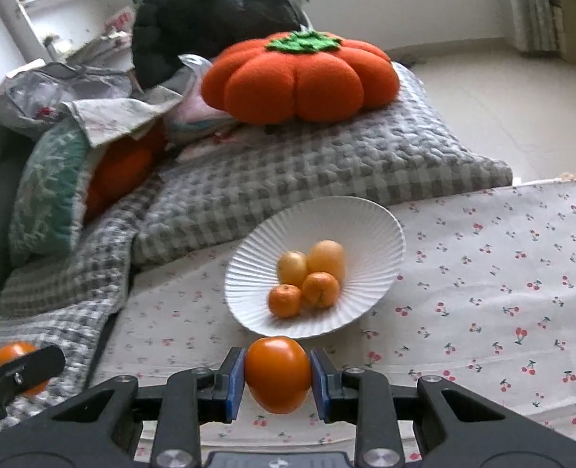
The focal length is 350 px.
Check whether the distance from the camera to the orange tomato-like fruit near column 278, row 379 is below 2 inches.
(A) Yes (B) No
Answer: (B)
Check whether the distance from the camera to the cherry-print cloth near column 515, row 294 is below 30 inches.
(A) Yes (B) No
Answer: (A)
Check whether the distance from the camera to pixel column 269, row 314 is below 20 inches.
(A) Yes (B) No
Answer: (A)
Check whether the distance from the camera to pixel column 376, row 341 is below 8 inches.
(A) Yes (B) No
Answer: (B)
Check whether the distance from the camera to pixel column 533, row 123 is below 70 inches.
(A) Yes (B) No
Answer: (A)
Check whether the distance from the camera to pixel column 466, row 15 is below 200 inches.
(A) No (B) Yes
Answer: (B)
